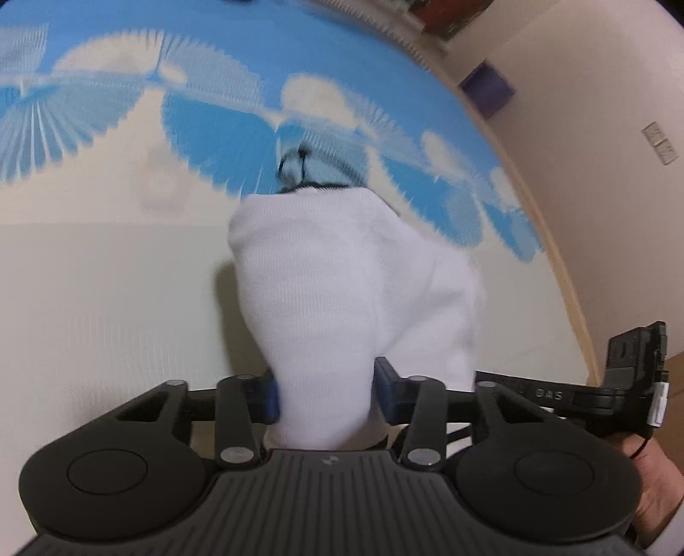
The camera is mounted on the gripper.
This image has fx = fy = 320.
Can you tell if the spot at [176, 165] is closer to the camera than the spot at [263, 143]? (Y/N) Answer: Y
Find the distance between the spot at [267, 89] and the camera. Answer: 351mm
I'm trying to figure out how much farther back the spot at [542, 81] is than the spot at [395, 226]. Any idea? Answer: 753mm
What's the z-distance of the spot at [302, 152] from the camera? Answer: 329mm
